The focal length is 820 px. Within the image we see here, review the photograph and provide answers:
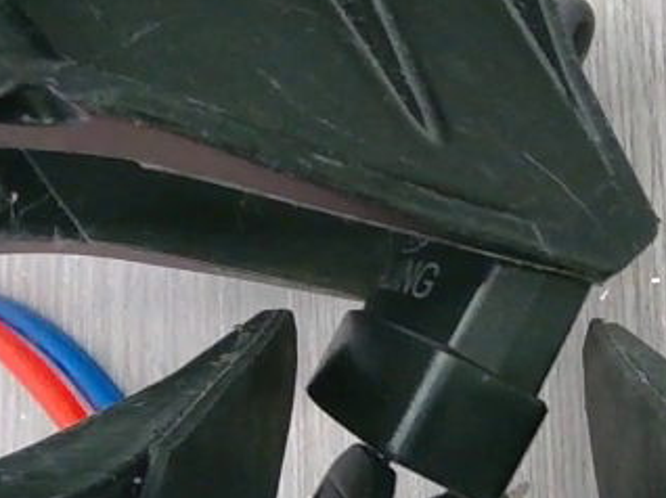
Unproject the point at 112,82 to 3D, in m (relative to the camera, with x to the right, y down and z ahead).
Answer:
(-0.020, -0.015, 0.078)

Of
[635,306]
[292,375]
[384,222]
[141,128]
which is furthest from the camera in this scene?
[635,306]

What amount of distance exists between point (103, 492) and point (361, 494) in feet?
0.197

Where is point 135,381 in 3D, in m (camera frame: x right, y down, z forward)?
(-0.083, 0.057, 0.366)

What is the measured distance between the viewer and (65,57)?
82 mm

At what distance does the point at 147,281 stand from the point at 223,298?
46 mm

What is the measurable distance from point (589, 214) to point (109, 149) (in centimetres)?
6.0

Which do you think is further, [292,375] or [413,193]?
[292,375]

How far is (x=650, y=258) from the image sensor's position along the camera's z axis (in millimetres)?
231

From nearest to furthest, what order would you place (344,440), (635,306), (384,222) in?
(384,222), (635,306), (344,440)

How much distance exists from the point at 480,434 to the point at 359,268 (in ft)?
0.188

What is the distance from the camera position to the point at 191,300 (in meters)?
0.349

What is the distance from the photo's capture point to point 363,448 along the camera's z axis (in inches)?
5.25

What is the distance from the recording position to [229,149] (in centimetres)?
8.5

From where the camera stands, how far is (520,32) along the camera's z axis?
10.6 cm

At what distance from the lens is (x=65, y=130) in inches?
3.18

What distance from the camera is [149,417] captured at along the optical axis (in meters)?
0.097

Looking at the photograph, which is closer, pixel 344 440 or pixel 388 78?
pixel 388 78

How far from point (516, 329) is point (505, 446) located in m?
0.016

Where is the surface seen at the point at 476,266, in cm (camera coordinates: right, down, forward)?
(2.0, 0.2, 11.3)

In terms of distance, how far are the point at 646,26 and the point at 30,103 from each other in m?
0.209

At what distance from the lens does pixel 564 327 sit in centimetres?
11.3

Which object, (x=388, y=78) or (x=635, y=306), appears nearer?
(x=388, y=78)
